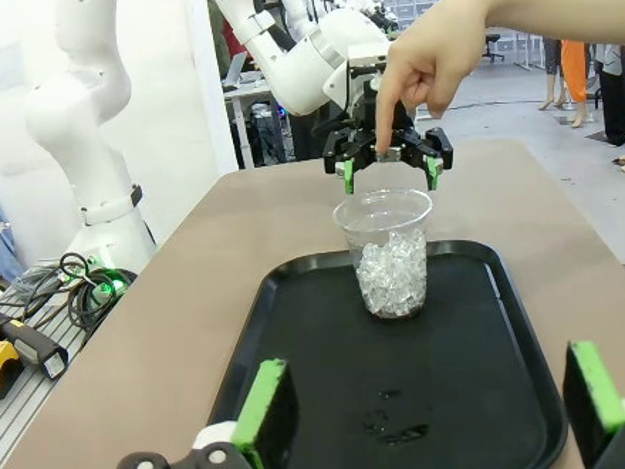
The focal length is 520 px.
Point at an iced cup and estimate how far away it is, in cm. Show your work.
Location: (381, 220)
Opposite edges: (382, 191), (382, 317)
Size in pixels = 317 - 191 = 126 px
Actual size ≈ 11.5 cm
Distance from the camera = focal length * actual size / size in pixels = 520 * 11.5 / 126 = 47.5 cm
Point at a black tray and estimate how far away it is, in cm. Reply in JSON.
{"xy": [428, 405], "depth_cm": 35.4}
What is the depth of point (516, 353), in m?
0.392
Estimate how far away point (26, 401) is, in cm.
56.4
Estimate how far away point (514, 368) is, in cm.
37.5
